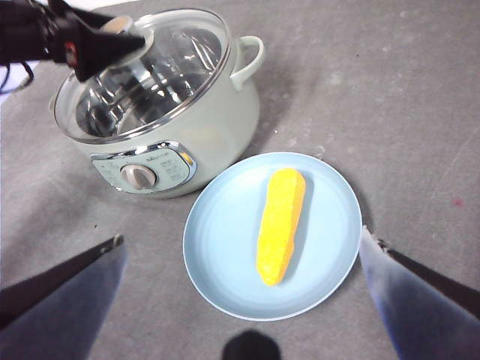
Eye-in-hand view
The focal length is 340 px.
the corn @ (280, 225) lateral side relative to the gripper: right
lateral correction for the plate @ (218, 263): left
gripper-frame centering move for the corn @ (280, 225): right: 1 inch, down: 4 inches
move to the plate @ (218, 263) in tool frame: left: 1 inch, down: 6 inches, forward: 8 inches
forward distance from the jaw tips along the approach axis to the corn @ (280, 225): 8 inches
